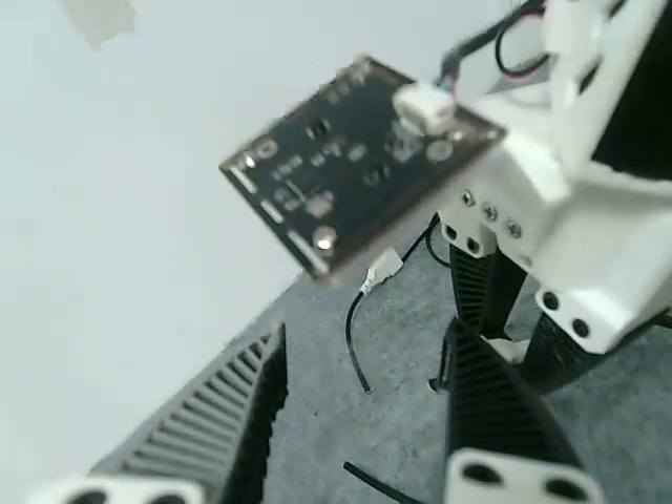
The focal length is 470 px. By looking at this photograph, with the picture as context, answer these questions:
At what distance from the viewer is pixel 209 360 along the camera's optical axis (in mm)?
554

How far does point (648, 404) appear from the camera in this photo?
0.28 metres

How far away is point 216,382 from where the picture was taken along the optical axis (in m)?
0.10

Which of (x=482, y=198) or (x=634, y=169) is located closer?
(x=634, y=169)

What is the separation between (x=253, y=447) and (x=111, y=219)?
442 millimetres

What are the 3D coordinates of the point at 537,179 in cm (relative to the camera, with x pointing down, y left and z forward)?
(-1.8, -5.0, 11.8)

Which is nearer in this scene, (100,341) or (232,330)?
(100,341)

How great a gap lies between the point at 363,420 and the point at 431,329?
9.8cm

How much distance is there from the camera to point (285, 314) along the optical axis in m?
0.55

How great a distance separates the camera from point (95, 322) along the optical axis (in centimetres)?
48.0

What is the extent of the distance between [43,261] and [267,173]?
0.42 meters

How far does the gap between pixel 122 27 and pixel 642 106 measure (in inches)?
19.02

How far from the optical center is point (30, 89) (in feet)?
1.37

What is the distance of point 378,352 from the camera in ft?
1.39

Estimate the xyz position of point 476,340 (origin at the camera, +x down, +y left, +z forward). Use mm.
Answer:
(21, -33, 112)

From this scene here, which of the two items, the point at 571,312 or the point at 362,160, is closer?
the point at 362,160

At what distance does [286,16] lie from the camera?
1.781 ft

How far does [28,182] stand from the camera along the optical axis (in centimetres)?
43.0

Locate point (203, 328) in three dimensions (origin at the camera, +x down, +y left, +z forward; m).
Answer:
(0.086, 0.151, 0.545)

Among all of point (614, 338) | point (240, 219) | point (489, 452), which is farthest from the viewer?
point (240, 219)

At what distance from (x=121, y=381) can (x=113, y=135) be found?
0.25 metres

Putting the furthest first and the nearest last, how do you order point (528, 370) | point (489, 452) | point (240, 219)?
point (240, 219) → point (528, 370) → point (489, 452)

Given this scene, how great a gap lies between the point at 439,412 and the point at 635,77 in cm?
29.6
